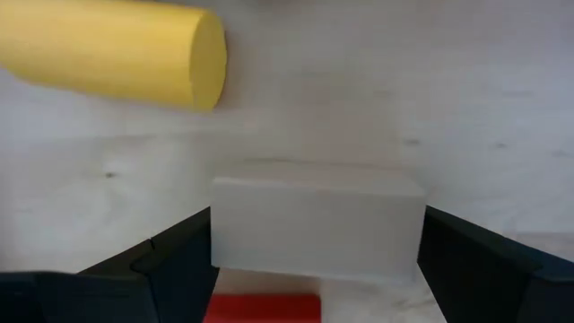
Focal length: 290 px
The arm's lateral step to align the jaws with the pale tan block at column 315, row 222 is 3 millimetres to the left.
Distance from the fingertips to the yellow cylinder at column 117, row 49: 83 millimetres.
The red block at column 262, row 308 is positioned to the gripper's left.
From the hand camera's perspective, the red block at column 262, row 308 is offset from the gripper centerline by 42 millimetres down.
